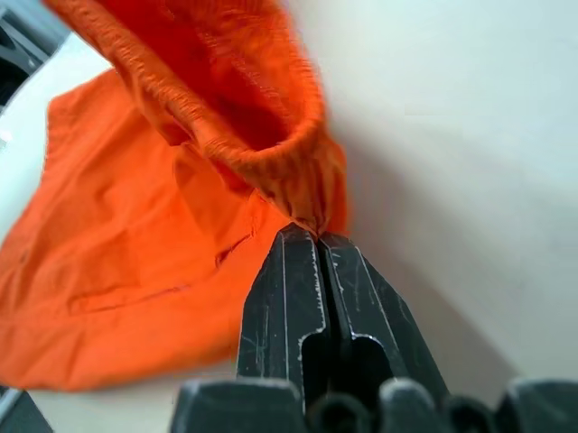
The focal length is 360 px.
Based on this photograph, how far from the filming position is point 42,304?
194 millimetres

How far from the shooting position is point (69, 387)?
15.8 centimetres

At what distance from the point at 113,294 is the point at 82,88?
24.8cm

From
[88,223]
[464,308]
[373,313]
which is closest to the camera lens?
[373,313]

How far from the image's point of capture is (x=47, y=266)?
0.690 ft

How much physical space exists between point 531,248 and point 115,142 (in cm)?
25.2

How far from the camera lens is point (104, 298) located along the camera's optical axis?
177 millimetres

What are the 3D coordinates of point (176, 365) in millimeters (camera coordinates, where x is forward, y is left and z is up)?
(134, 41, -57)

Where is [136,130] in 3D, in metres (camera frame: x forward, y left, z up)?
(0.252, 0.105, 0.061)

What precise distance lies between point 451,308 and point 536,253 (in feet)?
0.093

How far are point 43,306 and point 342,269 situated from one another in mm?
194

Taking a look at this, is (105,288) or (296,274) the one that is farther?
(105,288)

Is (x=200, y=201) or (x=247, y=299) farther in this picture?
(x=200, y=201)

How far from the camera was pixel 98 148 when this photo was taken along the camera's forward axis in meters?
0.253

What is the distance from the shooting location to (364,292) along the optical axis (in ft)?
0.211

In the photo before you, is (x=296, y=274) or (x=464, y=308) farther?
(x=464, y=308)

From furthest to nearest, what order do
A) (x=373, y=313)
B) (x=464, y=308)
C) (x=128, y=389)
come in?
(x=128, y=389), (x=464, y=308), (x=373, y=313)

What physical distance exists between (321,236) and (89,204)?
0.201 meters

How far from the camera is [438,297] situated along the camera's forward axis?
0.105 m

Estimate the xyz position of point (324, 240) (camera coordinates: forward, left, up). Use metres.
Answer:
(0.077, -0.009, -0.005)

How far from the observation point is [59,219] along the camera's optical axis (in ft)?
0.753

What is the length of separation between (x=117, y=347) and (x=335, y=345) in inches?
4.99

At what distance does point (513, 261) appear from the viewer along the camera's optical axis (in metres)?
0.102
